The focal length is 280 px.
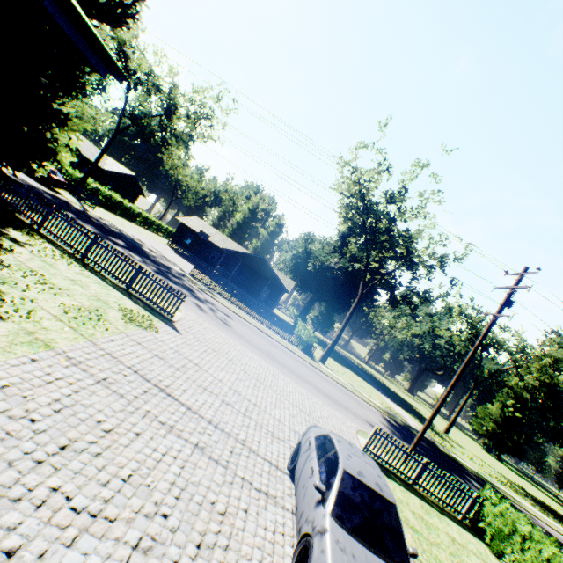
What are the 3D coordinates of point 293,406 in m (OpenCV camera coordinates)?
(0.51, 5.38, 12.09)

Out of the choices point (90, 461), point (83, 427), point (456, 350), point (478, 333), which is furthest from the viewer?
point (456, 350)

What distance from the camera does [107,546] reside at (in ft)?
11.3

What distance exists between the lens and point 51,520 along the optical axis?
335cm

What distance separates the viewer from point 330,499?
506cm

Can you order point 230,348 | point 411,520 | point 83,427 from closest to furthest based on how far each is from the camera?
point 83,427
point 411,520
point 230,348

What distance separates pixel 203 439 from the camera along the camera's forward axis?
644 centimetres

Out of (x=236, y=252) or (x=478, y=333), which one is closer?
(x=236, y=252)

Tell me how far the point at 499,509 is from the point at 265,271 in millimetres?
32446

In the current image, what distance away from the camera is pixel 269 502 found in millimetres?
5871

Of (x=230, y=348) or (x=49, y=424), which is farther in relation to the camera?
(x=230, y=348)

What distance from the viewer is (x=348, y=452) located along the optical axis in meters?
6.35

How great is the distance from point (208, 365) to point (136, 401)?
4352 mm

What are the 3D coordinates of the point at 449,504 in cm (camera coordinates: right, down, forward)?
(719, 952, 1202)

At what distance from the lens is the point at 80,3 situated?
12.3 meters

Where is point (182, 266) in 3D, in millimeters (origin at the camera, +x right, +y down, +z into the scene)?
(-11536, -1794, 32812)

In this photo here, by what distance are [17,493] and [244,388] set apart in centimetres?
766

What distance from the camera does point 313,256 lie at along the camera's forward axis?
50812 mm

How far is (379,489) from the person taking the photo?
5.68m

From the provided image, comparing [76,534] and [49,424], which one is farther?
[49,424]

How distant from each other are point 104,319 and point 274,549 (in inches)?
297

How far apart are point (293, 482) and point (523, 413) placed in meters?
73.8

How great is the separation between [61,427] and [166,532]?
91.9 inches
